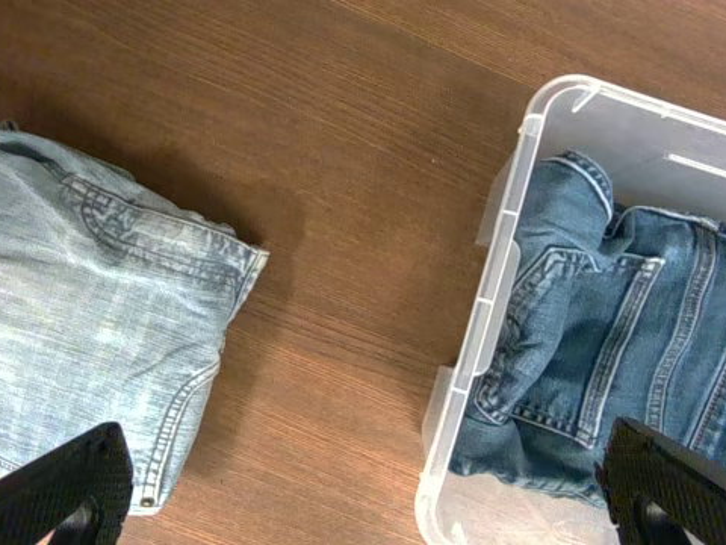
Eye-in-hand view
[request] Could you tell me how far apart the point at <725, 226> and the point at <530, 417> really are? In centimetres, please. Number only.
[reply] 19.3
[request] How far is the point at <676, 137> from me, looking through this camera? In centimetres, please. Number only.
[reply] 28.6
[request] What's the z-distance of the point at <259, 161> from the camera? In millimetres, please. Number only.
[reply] 401
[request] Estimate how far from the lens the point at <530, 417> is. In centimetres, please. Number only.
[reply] 33.9
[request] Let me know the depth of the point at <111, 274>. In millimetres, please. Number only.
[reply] 338
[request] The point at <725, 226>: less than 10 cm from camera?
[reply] No
